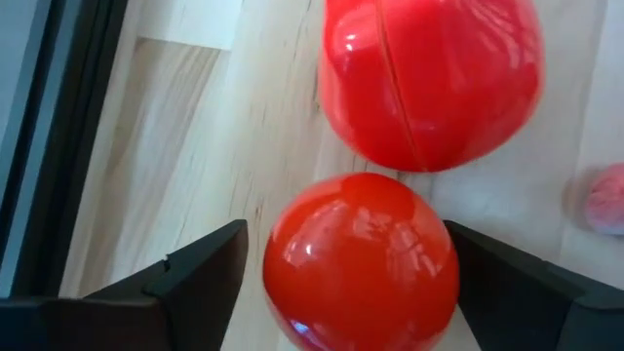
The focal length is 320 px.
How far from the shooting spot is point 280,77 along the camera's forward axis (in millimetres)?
124

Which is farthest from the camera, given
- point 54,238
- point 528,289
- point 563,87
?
point 54,238

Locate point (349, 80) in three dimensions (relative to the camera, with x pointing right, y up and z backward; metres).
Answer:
(0.008, 0.022, -0.071)

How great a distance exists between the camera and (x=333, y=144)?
11.8 centimetres

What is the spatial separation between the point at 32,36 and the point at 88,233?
0.080 metres

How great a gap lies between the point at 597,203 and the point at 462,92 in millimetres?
67

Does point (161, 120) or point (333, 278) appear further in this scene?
point (161, 120)

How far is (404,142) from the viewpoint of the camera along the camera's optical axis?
0.256ft

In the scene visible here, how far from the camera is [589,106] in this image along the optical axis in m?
0.106

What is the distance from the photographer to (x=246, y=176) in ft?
0.403

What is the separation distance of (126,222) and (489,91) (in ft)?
0.449

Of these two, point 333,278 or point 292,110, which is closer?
point 333,278

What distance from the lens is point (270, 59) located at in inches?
4.91

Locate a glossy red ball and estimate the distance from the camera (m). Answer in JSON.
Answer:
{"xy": [361, 258], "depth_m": 0.077}

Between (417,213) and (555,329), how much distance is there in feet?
0.118

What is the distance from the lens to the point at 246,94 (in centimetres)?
12.5

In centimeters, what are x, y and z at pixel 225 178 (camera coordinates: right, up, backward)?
(-3.5, 0.0, -12.4)

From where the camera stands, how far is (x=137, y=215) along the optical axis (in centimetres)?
12.9
